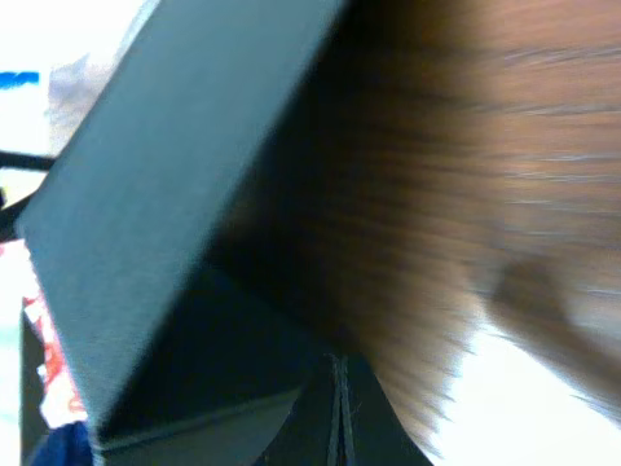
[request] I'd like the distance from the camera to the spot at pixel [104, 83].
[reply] 17.1 inches
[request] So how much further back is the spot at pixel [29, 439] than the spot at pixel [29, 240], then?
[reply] 2.5 inches
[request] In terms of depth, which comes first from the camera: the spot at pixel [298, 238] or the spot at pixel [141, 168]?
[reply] the spot at pixel [141, 168]
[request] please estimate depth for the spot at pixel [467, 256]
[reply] 4.3 inches
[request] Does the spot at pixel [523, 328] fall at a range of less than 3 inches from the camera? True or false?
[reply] false
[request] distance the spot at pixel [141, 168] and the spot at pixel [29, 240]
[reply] 3.6 inches
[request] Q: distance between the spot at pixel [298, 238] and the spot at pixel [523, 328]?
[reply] 3.7 inches
